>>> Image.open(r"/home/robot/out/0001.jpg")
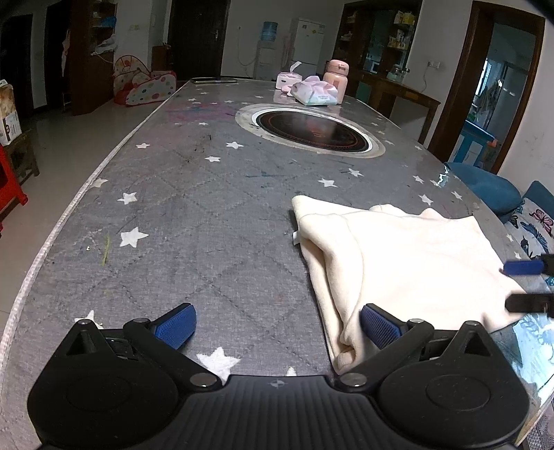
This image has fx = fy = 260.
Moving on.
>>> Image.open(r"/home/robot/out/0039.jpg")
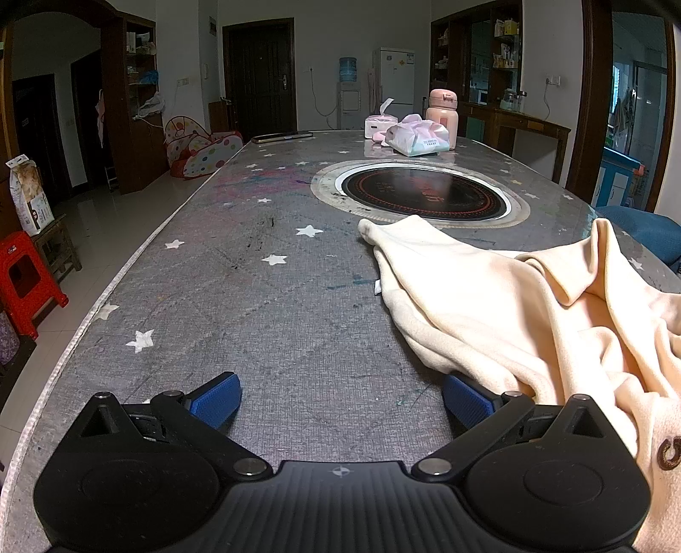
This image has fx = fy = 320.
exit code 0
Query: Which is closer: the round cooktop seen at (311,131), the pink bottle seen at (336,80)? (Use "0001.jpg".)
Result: the round cooktop
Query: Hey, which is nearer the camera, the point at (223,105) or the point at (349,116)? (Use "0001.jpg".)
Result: the point at (223,105)
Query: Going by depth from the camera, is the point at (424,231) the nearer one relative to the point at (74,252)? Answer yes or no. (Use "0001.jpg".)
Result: no
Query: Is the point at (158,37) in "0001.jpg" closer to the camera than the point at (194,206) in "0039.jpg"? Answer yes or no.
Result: no
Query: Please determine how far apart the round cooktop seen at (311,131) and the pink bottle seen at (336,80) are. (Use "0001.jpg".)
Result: 0.370 m
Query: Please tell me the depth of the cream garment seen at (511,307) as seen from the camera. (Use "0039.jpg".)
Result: 0.194 m
